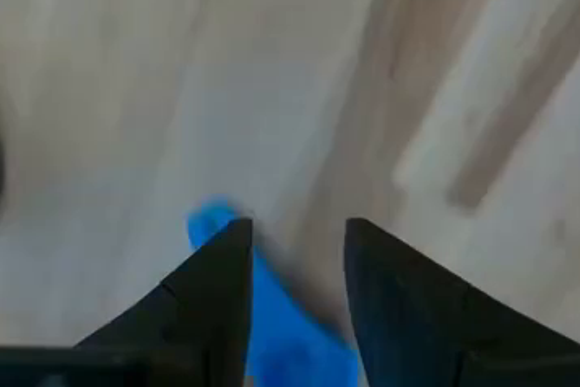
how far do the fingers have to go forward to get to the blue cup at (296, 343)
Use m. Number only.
0.121

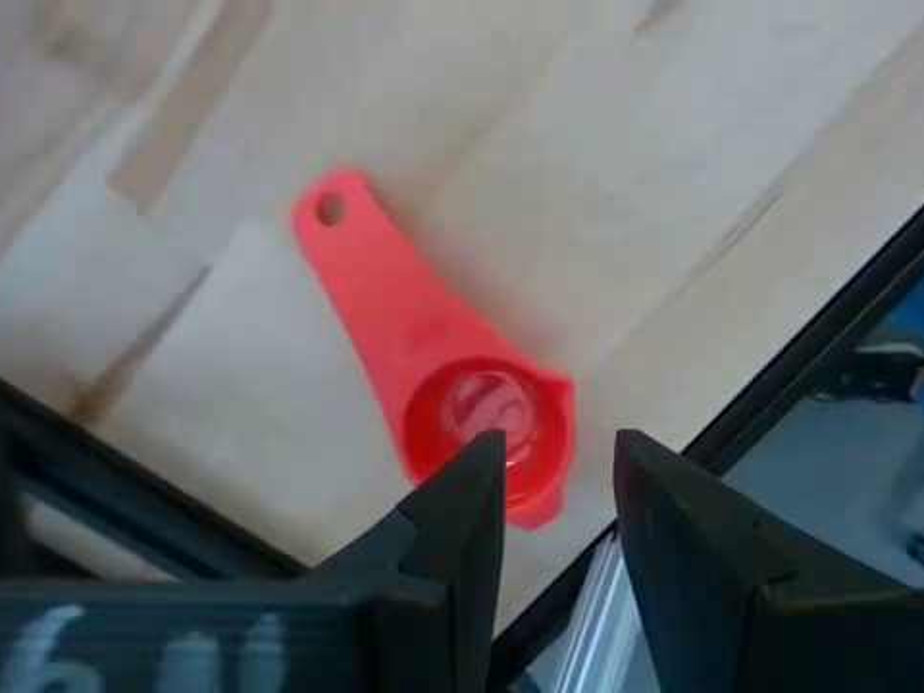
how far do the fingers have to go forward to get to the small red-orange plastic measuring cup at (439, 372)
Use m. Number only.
0.101

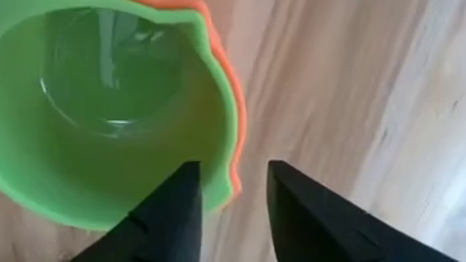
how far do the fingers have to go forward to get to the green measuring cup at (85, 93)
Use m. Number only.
0.063

